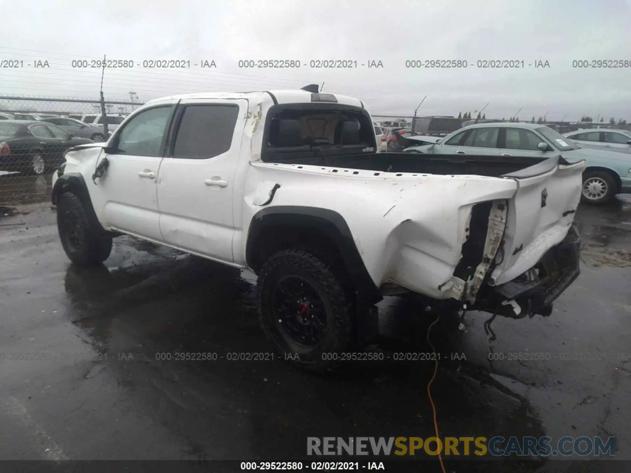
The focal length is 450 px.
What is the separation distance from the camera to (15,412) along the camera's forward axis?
112 inches

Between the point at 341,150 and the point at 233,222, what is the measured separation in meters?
1.36

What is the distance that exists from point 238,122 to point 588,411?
10.4 ft

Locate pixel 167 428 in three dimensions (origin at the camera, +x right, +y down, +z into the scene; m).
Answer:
(-0.89, 1.15, 2.71)

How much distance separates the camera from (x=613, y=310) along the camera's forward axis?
4410mm

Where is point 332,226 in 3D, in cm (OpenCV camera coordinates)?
(10, -6, 286)

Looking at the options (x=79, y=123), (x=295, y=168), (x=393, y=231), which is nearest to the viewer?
(x=393, y=231)

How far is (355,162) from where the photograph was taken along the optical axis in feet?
14.3

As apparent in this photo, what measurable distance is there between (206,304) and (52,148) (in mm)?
10202

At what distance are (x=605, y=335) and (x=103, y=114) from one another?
36.1 feet

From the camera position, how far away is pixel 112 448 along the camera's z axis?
2547 millimetres

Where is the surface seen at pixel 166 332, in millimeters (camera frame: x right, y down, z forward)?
(-1271, 822, 3871)

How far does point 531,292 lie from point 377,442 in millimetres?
1285

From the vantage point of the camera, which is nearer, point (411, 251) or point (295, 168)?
point (411, 251)

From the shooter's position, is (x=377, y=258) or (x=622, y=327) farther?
(x=622, y=327)

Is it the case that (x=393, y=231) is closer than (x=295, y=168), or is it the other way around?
(x=393, y=231)

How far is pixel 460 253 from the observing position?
252 centimetres

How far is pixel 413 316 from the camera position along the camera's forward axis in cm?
429

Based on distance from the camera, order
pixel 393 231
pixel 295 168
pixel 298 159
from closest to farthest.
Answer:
pixel 393 231 → pixel 295 168 → pixel 298 159

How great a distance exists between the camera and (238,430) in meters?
2.70

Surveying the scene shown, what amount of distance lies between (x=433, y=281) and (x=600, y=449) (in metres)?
1.36

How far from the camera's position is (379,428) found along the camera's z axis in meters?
2.76

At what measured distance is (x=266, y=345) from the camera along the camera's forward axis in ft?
12.1
